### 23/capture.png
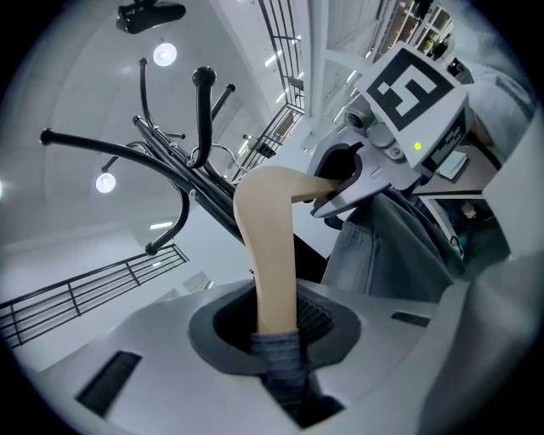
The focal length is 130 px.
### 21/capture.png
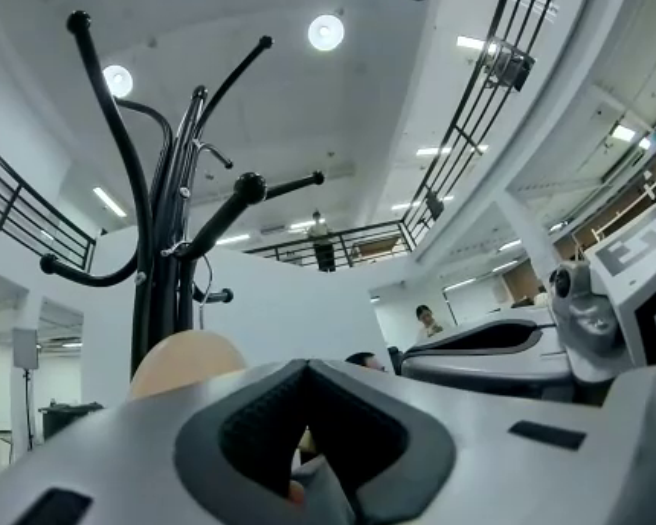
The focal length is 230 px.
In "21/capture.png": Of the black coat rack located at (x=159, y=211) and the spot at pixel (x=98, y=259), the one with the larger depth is the spot at pixel (x=98, y=259).
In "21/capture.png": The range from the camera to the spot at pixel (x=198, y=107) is 0.30 m.
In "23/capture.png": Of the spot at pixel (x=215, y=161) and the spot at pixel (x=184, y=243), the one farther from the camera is the spot at pixel (x=215, y=161).
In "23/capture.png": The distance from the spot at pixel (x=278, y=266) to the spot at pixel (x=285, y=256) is 0.01 m.
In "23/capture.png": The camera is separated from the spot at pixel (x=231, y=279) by 2.78 m.
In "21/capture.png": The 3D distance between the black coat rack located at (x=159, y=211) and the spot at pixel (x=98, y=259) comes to 3.83 m.
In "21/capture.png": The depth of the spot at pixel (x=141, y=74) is 2.29 m.
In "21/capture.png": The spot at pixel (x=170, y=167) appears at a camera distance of 0.23 m.
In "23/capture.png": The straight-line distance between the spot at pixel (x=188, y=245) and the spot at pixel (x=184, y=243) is 0.14 m.
